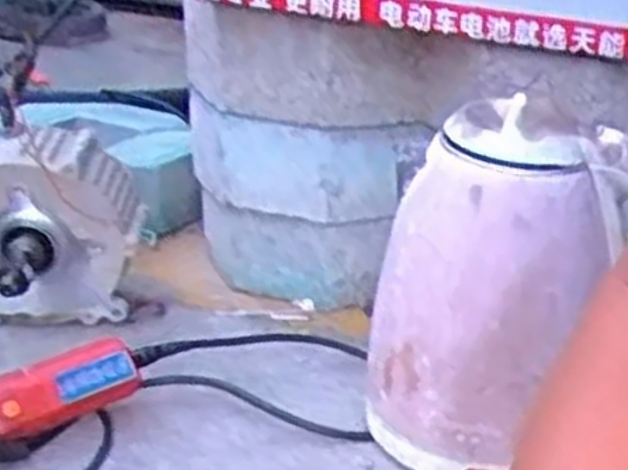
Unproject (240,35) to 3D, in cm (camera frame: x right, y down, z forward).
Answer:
(-4.7, -13.9, 78.3)

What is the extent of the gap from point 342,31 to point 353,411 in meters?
0.264

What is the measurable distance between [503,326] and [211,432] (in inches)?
8.00

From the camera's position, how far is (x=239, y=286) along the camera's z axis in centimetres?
87.2

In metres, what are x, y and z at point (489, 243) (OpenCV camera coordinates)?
(0.097, 0.004, 0.570)

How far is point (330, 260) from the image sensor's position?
2.716ft

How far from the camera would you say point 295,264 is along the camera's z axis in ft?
2.737

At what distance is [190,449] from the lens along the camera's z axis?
653 mm

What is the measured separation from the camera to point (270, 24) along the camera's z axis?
766 millimetres

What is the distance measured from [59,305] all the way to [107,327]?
1.48 inches

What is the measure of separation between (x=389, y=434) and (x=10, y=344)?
290 mm

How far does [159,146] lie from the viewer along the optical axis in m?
0.979

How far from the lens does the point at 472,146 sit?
0.586 meters

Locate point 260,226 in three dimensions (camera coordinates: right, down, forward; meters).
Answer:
(-0.037, -0.005, 0.825)

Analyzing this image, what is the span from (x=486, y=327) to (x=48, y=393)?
0.874 ft

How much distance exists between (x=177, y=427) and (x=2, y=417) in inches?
3.99

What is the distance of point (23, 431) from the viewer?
644 mm

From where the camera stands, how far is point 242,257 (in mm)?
847
